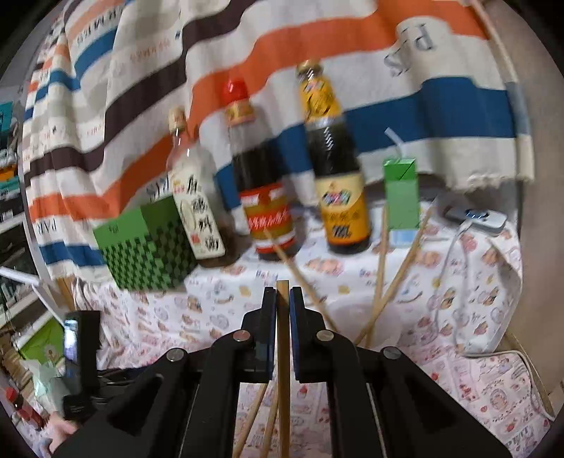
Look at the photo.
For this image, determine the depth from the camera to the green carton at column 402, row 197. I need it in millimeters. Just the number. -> 224
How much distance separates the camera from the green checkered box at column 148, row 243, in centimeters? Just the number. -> 27.1
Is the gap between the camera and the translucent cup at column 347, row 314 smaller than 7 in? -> Nope
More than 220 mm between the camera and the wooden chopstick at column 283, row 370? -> Nope
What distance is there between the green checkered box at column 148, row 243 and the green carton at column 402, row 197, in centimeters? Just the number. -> 34.3
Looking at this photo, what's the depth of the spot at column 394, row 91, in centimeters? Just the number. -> 21.8
